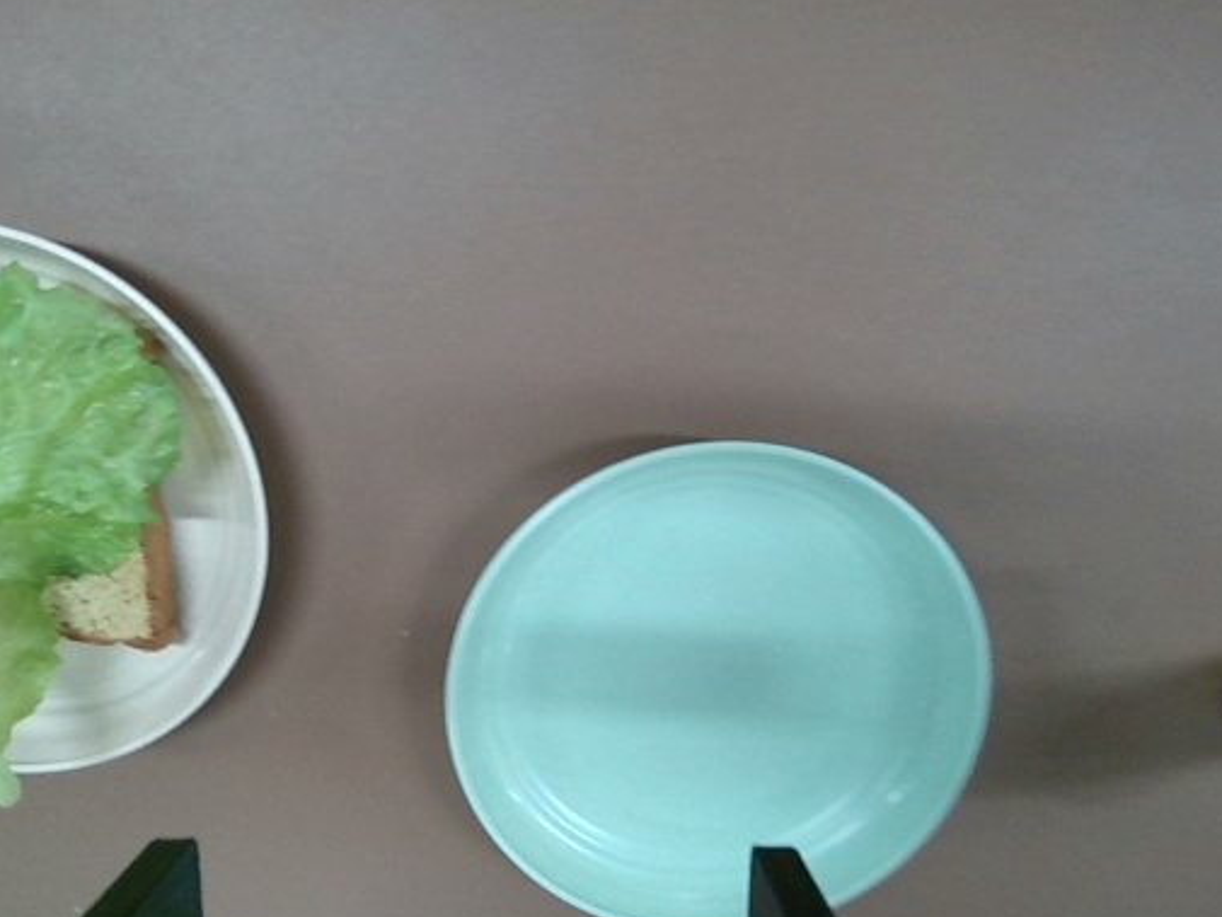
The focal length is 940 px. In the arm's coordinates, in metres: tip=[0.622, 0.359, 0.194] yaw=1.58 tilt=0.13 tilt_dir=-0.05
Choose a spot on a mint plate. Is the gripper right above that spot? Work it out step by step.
Mint plate: at (715, 681)
Where the gripper would land: (514, 567)
Gap right in the image ≈ 0.078 m
Gap up in the image ≈ -0.052 m
Image right, in the arm's axes = (cos(yaw), sin(yaw)) = (cos(1.58), sin(1.58)) = (-0.009, 1.000)
Image up, in the arm's axes = (-sin(yaw), cos(yaw)) = (-1.000, -0.009)
Move = gap right × image right + gap up × image up = 0.078 × (-0.009, 1.000) + (-0.052) × (-1.000, -0.009) = (0.051, 0.078) m
Goal = tip + move = (0.622, 0.359) + (0.051, 0.078) = (0.673, 0.437) m
Distance to move = √(0.051² + 0.078²) = 0.093 m
Lined up (within 0.02 m)? 0.093 ≥ 0.02, so no
